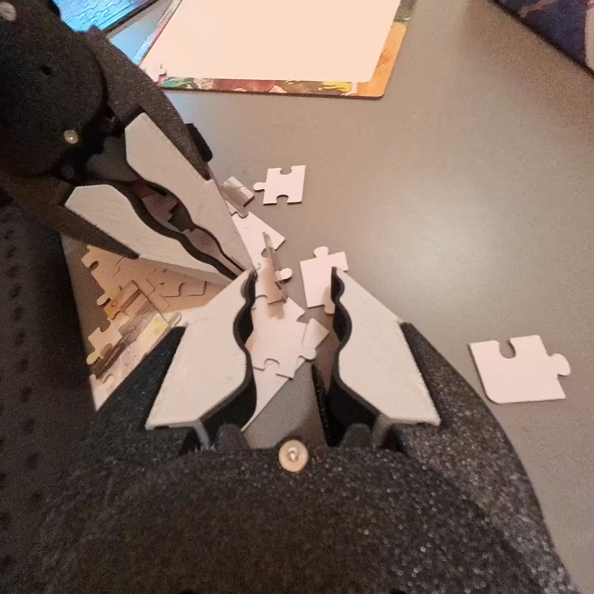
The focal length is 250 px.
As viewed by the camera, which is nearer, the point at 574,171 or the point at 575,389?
the point at 575,389

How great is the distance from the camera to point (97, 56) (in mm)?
112

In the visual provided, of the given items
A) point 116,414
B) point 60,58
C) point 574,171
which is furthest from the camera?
point 574,171

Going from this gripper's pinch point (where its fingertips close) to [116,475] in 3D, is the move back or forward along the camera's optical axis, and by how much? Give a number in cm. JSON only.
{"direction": "back", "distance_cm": 10.0}

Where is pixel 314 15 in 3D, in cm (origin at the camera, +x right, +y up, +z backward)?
(1.8, 28.6, -25.4)

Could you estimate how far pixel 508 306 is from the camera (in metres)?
0.141

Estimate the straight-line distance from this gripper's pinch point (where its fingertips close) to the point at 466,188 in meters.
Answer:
0.129

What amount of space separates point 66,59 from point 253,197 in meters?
0.115

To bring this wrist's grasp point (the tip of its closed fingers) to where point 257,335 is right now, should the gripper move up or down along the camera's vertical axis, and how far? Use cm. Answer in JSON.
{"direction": "down", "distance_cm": 4.0}

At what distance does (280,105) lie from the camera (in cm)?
22.6

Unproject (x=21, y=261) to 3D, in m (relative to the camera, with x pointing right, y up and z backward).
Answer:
(-0.228, 0.030, -0.206)

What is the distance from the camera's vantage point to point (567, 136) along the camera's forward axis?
0.163 m

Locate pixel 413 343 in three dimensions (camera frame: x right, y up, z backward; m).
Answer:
(0.039, -0.016, -0.084)

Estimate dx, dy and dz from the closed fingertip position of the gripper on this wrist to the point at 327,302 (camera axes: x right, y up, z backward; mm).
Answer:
(21, -19, -10)

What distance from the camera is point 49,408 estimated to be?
0.530 ft

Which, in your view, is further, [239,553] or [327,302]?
[327,302]

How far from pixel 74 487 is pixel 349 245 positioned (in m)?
0.164

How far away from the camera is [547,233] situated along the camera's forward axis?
0.148m

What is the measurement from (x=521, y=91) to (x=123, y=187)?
274 millimetres

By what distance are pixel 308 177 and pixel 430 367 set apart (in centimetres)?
17.0

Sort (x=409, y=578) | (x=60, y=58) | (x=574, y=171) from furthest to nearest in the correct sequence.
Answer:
(x=574, y=171) > (x=60, y=58) > (x=409, y=578)

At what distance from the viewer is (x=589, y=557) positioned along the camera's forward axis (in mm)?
106

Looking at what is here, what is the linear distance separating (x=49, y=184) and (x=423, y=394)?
186mm

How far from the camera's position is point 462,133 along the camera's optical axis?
0.589 feet

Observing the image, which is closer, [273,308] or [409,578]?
[409,578]

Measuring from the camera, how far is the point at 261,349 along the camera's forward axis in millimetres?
162

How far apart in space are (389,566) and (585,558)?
14.5 centimetres
